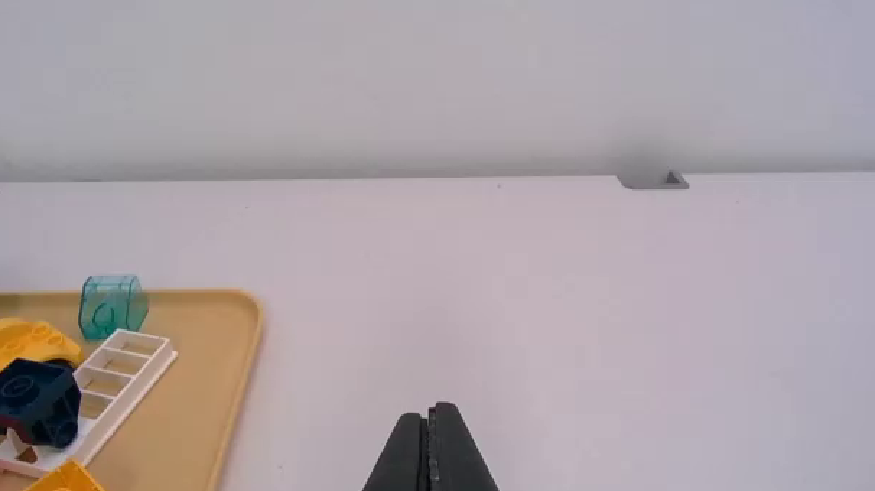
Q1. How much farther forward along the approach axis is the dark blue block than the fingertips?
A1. 13.6 cm

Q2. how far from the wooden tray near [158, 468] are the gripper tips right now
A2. 25.6 cm

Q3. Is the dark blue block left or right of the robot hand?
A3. left

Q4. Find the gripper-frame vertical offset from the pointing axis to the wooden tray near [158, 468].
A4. down: 16.5 cm

